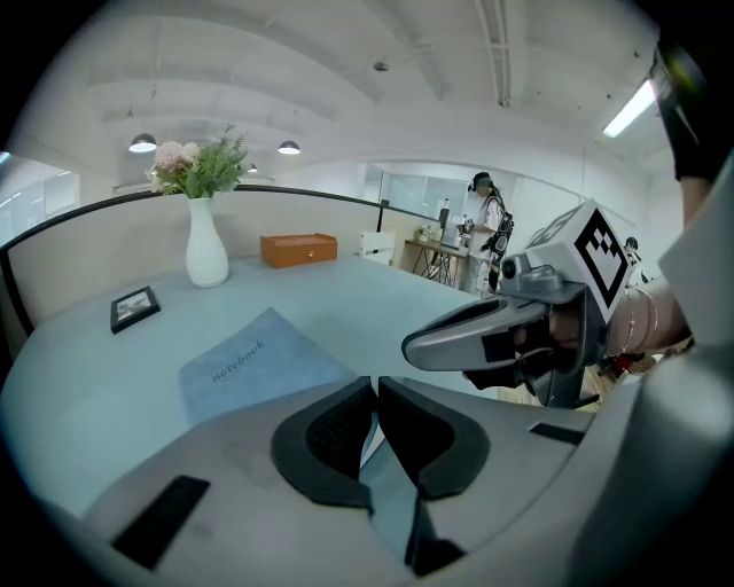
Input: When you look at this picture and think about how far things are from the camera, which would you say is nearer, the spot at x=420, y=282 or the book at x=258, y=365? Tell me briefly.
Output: The book at x=258, y=365 is the nearer one.
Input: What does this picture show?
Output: It shows a wide-angle view of grippers at a light blue table with a few items on it, in a bright white room.
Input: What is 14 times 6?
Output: It's 84.
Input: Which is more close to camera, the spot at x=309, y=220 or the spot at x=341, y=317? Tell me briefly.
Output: Closer: the spot at x=341, y=317
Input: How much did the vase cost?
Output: Can't tell from the photo.
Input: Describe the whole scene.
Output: A gripper is held over a light blue table with a notebook, a framed picture, a vase of flowers and a brown wooden box on it. Another gripper with a black-and-white marker cube is held at the right. Behind the table's divider is a bright white room with hanging lamps and a person standing near another table.
